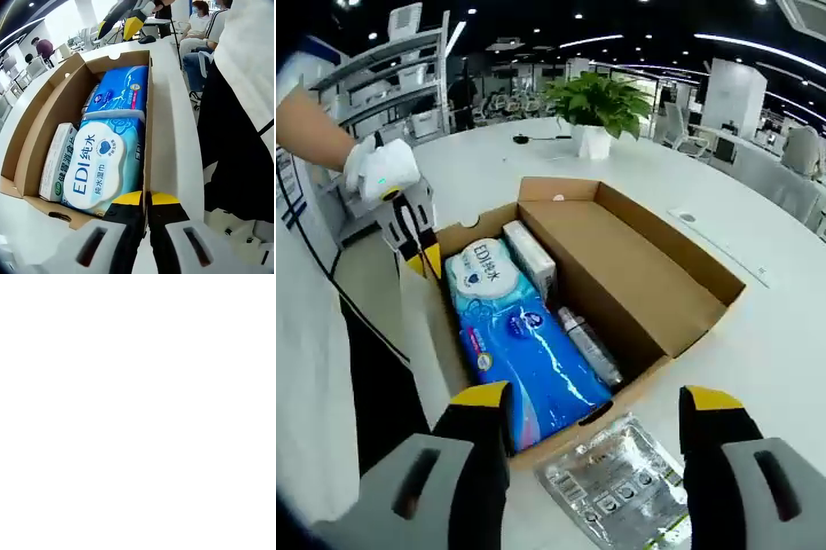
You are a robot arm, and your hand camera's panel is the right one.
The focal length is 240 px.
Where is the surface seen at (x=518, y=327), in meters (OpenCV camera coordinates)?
(-0.033, 0.051, 0.233)

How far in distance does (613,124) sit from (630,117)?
6.9 centimetres

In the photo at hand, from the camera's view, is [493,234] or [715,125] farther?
[715,125]

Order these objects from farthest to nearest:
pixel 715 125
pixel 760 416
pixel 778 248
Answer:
pixel 715 125, pixel 778 248, pixel 760 416

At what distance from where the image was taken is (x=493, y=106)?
5.035 metres

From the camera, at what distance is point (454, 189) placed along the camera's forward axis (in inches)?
25.18

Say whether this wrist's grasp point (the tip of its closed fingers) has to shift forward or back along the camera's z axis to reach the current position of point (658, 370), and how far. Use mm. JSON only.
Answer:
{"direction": "forward", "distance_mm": 39}

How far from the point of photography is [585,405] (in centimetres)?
17.5

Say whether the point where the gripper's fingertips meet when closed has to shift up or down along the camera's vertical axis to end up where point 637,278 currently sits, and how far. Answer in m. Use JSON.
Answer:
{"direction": "up", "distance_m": 0.055}

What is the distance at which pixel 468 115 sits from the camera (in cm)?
221.7

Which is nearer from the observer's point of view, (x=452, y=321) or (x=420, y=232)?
(x=420, y=232)

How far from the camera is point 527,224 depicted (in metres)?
0.344

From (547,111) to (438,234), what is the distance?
20.041 feet

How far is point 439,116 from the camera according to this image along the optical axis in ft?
5.996

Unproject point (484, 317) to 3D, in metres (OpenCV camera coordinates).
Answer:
(-0.070, 0.044, 0.246)

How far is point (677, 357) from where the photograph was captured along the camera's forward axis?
0.551 feet

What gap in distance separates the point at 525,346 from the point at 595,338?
3.17 inches

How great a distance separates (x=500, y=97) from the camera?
4928 mm

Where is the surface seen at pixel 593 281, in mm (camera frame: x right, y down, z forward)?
(42, 6, 235)

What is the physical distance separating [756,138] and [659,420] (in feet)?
19.686

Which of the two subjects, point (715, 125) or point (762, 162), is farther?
point (715, 125)

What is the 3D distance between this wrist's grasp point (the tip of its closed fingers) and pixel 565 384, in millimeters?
77

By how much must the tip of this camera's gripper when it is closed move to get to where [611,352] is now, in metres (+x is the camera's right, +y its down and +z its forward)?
(0.031, 0.024, 0.118)

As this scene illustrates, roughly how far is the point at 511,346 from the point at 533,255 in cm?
12.3

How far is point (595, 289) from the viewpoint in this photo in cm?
23.7

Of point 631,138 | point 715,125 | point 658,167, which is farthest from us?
point 715,125

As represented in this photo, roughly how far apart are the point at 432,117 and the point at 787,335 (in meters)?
2.776
